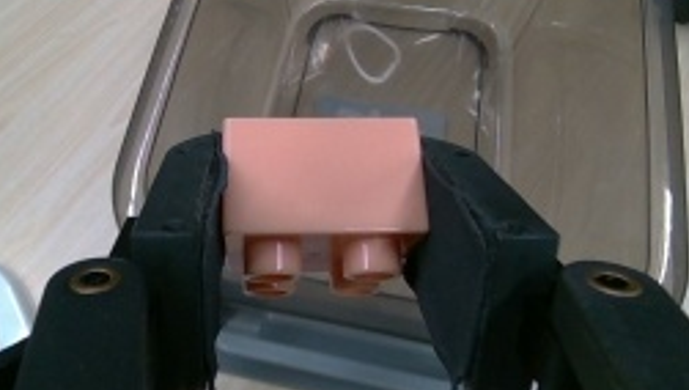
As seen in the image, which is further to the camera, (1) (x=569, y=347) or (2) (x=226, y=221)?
(2) (x=226, y=221)

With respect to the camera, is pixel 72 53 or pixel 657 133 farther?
pixel 72 53

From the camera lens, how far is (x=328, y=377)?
0.521 feet

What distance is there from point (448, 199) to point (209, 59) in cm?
16.1

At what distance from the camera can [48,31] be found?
0.350 metres

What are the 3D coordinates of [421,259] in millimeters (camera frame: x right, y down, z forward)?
(12, 10, 99)

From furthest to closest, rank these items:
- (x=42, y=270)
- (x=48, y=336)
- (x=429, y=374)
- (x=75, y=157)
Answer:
1. (x=75, y=157)
2. (x=42, y=270)
3. (x=429, y=374)
4. (x=48, y=336)

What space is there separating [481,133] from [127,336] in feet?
0.962

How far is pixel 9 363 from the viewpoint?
0.214 ft

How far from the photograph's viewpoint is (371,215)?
0.315 ft

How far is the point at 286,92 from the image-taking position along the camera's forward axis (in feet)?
1.104

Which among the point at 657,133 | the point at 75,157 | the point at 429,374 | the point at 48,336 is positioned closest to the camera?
the point at 48,336

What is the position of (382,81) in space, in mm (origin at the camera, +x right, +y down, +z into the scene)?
(21, -65, 343)

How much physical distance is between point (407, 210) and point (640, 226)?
11.2 centimetres

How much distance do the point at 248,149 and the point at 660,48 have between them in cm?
15.8

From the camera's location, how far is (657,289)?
0.244 ft

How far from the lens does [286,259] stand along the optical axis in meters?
0.094

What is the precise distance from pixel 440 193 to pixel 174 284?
42 mm

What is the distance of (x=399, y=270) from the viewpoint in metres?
0.098

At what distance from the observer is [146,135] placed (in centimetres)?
18.0

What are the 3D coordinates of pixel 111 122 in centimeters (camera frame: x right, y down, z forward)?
(-13.4, -4.2, 32.7)

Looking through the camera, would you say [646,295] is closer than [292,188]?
Yes

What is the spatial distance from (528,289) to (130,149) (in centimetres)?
13.6
